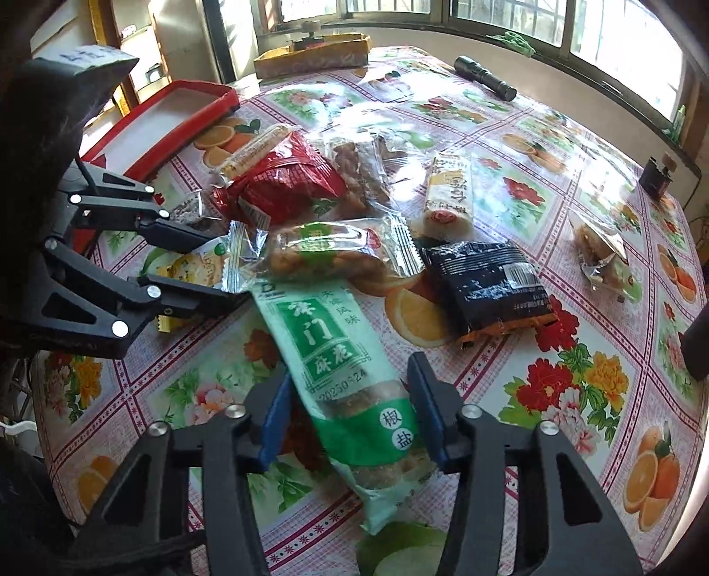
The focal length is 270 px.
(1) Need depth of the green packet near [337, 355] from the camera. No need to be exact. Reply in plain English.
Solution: The green packet near [337, 355] sits about 11 cm away.
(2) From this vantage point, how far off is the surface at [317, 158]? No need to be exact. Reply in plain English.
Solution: Approximately 17 cm.
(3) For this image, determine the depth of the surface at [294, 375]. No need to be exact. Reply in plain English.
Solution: Approximately 11 cm.
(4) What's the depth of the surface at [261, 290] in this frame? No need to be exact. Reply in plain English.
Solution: About 14 cm from the camera.
